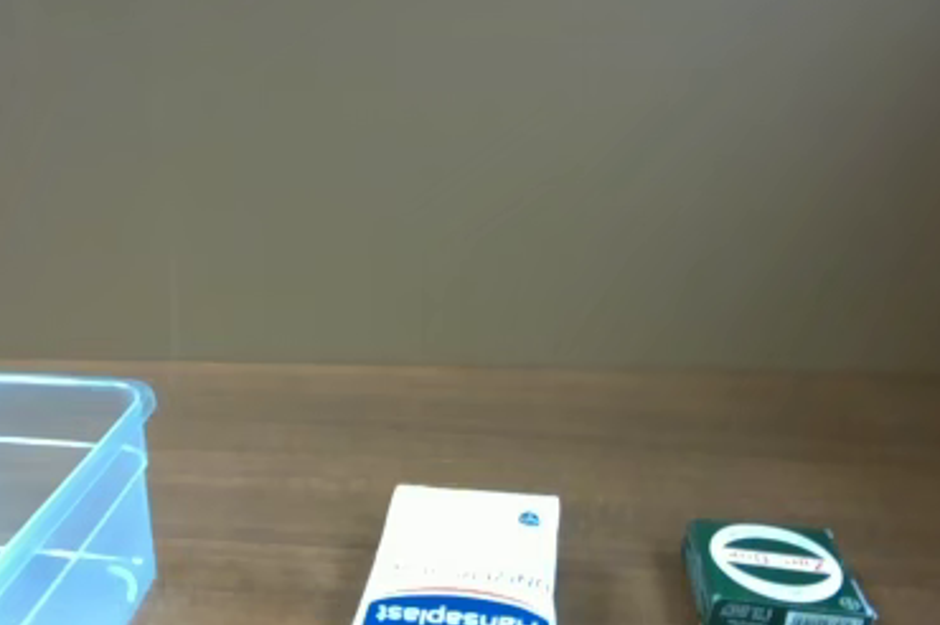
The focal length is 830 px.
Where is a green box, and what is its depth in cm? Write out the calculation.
Pixel: (778, 590)
Endpoints: (691, 581), (861, 592)
Size in the image = √((861 - 691)² + (592 - 581)²) = 170 px
True size ≈ 7.0 cm
Distance = focal length · true size / size in the image = 830 · 7.0 / 170 = 34.2 cm
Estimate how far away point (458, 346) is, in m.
0.627
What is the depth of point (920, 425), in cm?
53.5
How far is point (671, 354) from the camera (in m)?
0.617
